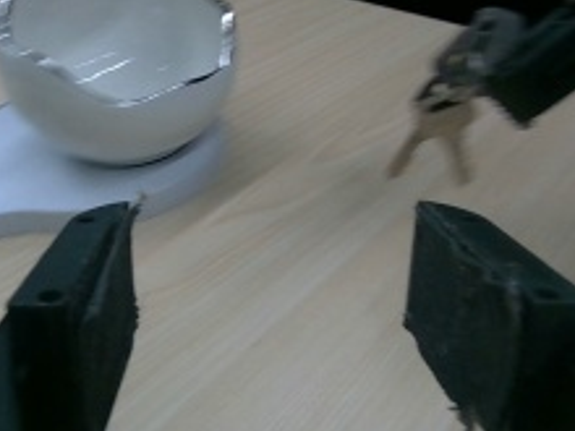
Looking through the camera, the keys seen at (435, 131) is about 0.259m away.
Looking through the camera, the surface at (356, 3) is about 0.604m away.
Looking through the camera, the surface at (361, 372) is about 0.240m away.
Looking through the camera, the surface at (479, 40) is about 0.228m away.
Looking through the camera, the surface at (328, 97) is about 0.430m away.
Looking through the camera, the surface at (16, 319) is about 0.068m away.
